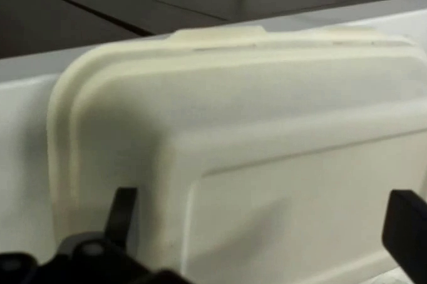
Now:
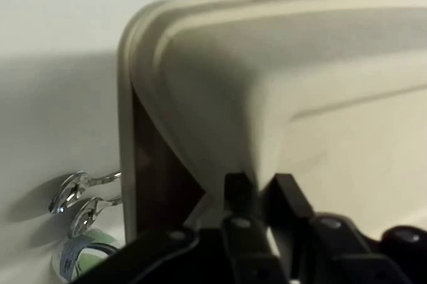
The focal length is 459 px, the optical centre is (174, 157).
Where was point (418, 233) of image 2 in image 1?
on the gripper
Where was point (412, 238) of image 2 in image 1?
on the gripper
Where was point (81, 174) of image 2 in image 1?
out of view
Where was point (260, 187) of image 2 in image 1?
moved
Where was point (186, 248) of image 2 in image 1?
on the gripper
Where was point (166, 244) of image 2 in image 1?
on the gripper
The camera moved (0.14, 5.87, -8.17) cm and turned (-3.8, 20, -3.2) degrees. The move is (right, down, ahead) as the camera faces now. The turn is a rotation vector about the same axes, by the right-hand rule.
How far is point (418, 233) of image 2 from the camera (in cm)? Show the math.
Match in image 1: it moves with the camera, so can't triangulate
Depth ~ 12.0 cm
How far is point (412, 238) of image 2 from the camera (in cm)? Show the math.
Match in image 1: it moves with the camera, so can't triangulate
Depth ~ 11.8 cm
